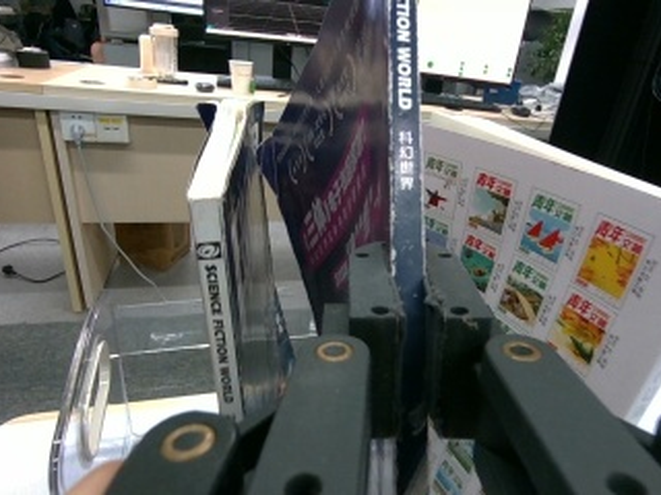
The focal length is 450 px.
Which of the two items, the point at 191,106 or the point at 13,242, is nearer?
the point at 191,106

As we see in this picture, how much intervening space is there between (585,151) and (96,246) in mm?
1674

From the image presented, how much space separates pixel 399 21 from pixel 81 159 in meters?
1.482

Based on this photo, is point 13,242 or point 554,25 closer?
point 13,242

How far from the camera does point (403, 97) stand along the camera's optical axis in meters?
0.099

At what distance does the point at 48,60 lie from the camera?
4.975ft

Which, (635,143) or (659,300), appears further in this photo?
(635,143)

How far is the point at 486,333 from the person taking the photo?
3.01 inches

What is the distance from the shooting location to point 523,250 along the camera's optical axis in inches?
8.50

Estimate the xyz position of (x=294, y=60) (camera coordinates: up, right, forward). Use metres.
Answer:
(0.764, -0.143, 1.834)

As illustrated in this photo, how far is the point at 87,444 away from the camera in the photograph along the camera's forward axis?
0.228 meters

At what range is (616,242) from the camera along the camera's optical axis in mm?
175

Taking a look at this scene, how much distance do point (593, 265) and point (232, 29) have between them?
170.5 centimetres

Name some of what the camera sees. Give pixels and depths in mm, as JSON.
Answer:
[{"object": "white-spined magazine", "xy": [219, 279], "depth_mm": 114}]

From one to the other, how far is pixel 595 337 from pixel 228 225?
6.48 inches

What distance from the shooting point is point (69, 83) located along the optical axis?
132.5 centimetres

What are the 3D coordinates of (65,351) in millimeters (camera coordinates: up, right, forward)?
(-316, -798, 1398)

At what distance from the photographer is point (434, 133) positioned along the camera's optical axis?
9.43 inches
